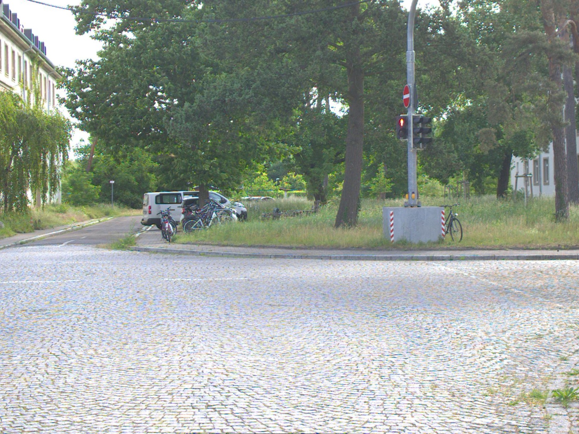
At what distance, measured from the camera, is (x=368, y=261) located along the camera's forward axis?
87.3ft

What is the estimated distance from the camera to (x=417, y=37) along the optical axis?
34.8m

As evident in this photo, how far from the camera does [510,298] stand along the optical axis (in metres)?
18.3

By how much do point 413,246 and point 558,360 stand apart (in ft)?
65.5

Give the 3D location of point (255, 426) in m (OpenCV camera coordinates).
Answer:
(-0.22, 1.37, 8.18)

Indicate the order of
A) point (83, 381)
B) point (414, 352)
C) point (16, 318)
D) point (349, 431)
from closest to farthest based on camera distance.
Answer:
point (349, 431), point (83, 381), point (414, 352), point (16, 318)

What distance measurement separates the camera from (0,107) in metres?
60.8

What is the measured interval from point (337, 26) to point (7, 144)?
3161 centimetres

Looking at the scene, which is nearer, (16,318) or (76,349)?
(76,349)

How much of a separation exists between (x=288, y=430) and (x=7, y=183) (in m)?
55.5

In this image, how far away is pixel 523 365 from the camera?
11366mm

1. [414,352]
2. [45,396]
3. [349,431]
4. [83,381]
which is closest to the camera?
[349,431]

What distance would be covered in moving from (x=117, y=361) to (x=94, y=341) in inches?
62.0

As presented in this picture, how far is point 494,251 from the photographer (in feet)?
100

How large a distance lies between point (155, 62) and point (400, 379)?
40.0 m

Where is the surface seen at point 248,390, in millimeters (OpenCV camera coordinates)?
(-318, 1332, 9577)

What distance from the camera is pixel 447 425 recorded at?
835 centimetres

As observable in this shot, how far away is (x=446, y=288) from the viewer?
64.7 ft

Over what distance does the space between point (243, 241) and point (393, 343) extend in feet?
75.2

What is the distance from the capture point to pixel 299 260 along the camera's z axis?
91.6 ft

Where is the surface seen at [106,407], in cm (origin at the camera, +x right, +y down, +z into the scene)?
(-131, 135, 884)

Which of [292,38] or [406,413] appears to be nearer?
[406,413]

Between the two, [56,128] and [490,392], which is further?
[56,128]
